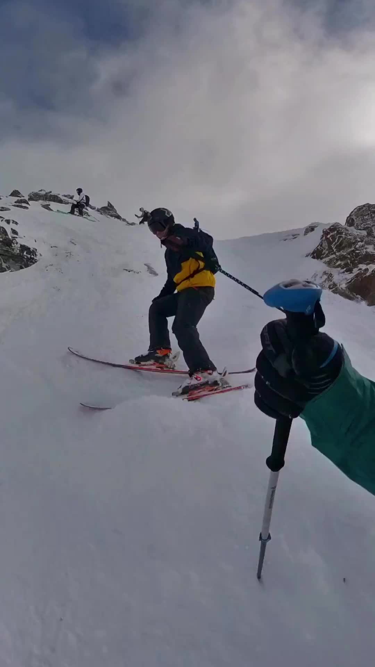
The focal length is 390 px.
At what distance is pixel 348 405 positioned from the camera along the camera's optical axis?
1.77 m

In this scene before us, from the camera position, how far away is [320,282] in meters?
14.1

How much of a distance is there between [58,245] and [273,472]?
43.4 feet

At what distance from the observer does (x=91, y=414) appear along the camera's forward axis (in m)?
3.57

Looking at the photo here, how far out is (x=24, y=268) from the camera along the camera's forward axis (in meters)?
11.2

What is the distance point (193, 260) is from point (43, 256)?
8.60m

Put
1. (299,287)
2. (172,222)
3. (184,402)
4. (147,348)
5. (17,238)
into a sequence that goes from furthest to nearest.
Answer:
1. (17,238)
2. (147,348)
3. (172,222)
4. (184,402)
5. (299,287)

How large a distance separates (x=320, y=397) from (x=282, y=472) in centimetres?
106

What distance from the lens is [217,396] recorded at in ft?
13.1

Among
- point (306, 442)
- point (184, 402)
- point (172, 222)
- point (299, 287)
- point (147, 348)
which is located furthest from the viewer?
point (147, 348)

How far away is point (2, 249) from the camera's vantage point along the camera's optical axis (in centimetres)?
1126

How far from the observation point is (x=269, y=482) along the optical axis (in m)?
2.06

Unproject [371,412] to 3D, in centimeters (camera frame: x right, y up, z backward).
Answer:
(83, -35, -178)

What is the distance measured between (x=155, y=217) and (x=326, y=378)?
3.97 m

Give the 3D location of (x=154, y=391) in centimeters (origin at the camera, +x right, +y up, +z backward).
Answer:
(-38, -67, -453)

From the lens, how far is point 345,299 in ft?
39.9

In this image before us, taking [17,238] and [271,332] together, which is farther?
[17,238]

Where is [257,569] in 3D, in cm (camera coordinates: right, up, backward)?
(37, -123, -205)

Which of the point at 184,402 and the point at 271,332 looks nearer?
the point at 271,332

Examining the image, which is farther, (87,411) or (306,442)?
(87,411)

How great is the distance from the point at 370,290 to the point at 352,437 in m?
11.3

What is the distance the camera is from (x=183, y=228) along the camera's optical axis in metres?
5.29

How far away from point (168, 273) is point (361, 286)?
848 centimetres
